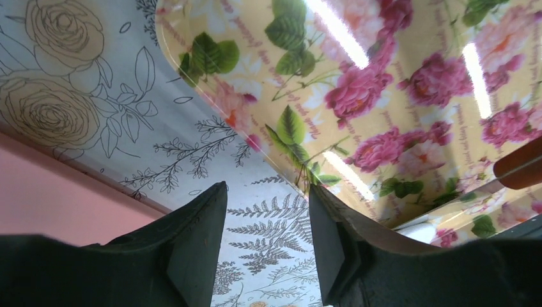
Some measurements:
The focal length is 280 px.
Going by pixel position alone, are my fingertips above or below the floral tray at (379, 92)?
below
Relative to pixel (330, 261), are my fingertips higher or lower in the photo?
higher
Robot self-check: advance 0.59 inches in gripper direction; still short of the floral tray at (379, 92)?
yep
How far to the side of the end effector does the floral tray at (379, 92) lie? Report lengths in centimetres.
5.8 centimetres right
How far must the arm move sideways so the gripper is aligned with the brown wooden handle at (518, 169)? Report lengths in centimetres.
10.2 centimetres right
